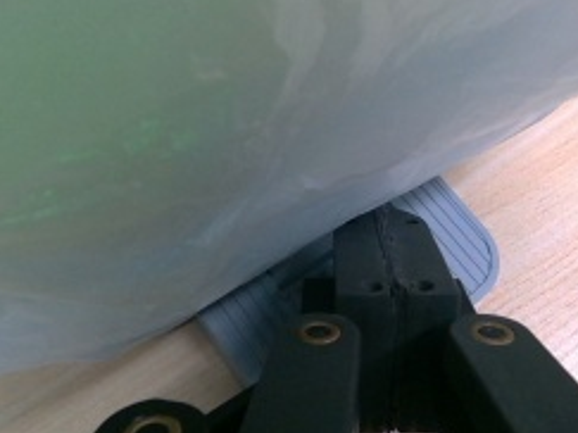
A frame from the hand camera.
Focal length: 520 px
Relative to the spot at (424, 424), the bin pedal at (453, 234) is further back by 3.6 cm.
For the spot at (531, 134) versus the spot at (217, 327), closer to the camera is the spot at (217, 327).
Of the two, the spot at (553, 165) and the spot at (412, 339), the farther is the spot at (553, 165).
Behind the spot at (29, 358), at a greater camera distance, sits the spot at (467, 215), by 3.1 cm.
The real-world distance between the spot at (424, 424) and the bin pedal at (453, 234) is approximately 4.9 cm.
